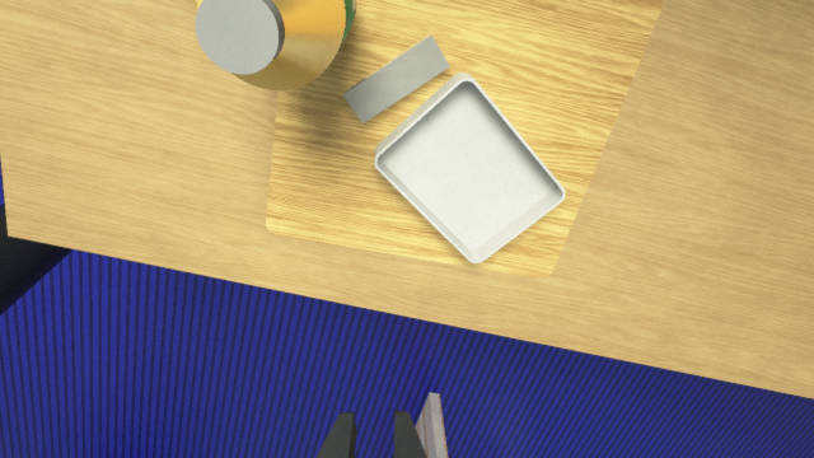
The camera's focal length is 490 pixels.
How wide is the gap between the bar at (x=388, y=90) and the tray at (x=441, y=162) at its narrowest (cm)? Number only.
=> 1.0
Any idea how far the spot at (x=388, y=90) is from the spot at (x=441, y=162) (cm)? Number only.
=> 7.6
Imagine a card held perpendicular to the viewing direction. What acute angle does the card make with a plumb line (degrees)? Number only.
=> 62
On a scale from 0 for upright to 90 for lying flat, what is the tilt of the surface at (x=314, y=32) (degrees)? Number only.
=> 28
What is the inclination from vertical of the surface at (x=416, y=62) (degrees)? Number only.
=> 90
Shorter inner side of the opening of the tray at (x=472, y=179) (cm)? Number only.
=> 9.8
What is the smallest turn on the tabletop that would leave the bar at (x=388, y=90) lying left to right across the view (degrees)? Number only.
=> 33
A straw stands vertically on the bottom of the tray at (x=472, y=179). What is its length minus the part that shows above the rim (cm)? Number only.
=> 2.1
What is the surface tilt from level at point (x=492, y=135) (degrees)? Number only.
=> 0
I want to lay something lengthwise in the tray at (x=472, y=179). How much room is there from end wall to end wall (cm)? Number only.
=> 13.3
